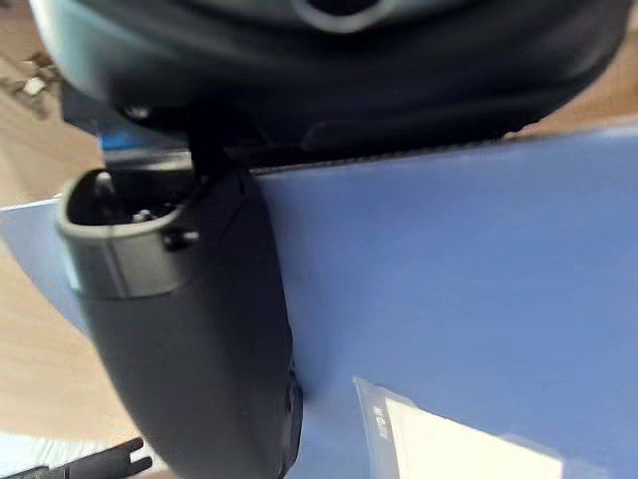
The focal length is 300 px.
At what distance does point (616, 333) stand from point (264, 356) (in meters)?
0.078

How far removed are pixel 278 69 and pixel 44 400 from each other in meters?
0.605

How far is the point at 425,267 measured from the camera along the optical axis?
7.1cm

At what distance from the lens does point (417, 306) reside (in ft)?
0.255

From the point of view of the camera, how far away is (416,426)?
0.102m

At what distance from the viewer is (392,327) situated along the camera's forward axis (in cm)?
8.4

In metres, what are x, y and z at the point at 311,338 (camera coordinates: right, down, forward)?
(-0.004, 0.032, 0.100)

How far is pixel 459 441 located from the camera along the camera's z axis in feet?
0.323

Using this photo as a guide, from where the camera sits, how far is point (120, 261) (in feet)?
0.157

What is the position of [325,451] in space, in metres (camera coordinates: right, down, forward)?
(0.000, 0.099, 0.143)

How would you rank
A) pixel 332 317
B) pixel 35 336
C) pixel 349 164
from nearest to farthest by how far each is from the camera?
pixel 349 164 → pixel 332 317 → pixel 35 336

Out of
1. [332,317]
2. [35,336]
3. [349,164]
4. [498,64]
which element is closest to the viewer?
[498,64]

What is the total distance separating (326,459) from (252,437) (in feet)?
0.317

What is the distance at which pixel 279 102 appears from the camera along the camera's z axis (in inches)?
1.98

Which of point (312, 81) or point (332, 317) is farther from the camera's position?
point (332, 317)

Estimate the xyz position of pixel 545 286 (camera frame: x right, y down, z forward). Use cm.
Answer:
(4.6, 0.9, 6.3)

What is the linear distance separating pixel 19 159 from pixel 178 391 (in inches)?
21.20

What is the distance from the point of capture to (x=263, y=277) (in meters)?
0.074

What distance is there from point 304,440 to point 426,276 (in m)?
0.120

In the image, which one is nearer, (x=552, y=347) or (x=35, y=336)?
(x=552, y=347)

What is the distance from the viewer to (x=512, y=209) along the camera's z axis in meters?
0.058

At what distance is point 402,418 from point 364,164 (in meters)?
0.087
